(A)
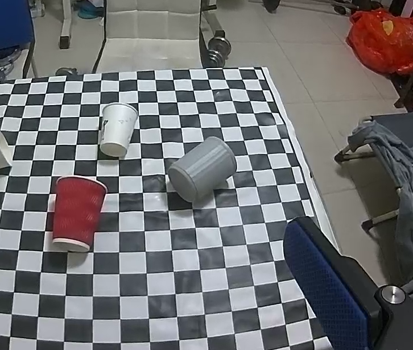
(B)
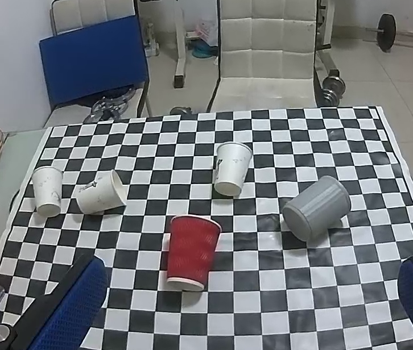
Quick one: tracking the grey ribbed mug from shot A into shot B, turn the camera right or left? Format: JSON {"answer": "right"}
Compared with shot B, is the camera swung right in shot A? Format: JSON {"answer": "yes"}
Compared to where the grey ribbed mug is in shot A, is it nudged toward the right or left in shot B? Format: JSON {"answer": "right"}
